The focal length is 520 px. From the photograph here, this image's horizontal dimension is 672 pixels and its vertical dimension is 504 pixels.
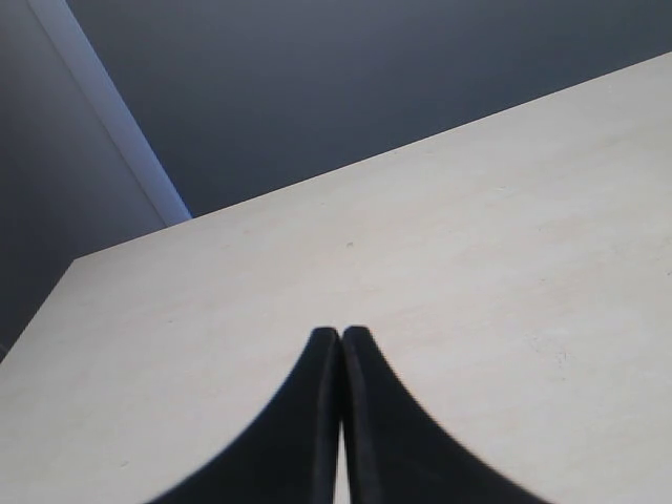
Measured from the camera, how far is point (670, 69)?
2.038 ft

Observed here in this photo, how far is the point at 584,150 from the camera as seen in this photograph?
52.6 cm

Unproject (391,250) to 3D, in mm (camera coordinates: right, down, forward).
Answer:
(55, 21, 496)

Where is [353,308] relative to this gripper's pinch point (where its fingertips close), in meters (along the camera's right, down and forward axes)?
(0.015, 0.036, 0.323)

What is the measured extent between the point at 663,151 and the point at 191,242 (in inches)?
20.70

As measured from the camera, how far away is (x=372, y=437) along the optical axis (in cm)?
7.4

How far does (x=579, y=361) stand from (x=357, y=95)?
2.364 feet

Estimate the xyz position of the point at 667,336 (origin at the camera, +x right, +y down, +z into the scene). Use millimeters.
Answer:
(201, 65, 314)

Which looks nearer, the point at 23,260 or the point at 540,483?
the point at 540,483

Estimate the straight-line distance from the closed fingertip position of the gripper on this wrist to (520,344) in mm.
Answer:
262

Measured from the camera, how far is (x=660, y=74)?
0.617 m

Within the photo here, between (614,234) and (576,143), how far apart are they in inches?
6.80

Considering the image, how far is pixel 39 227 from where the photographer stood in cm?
101.2

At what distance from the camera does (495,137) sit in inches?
24.55

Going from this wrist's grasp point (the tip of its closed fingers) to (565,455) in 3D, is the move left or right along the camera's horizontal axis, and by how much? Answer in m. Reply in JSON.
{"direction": "right", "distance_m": 0.121}

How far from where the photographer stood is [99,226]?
1038 mm

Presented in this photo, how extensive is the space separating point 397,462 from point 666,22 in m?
1.110

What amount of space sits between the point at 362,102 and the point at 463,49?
19.9cm

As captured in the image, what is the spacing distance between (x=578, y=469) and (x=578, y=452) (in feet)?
0.034

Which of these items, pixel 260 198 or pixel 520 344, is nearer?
pixel 520 344

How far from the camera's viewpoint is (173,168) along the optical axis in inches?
39.73

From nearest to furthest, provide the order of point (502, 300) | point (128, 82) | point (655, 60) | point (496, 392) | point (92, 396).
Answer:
point (496, 392)
point (502, 300)
point (92, 396)
point (655, 60)
point (128, 82)

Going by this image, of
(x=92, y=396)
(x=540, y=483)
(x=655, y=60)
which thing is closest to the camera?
(x=540, y=483)

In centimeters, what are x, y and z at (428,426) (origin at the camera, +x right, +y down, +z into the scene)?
(1.4, 2.9, 7.7)

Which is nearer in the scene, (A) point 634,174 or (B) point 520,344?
(B) point 520,344

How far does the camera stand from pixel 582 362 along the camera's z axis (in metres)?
0.319

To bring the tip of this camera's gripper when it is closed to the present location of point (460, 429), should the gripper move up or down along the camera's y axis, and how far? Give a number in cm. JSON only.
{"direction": "down", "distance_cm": 8.9}
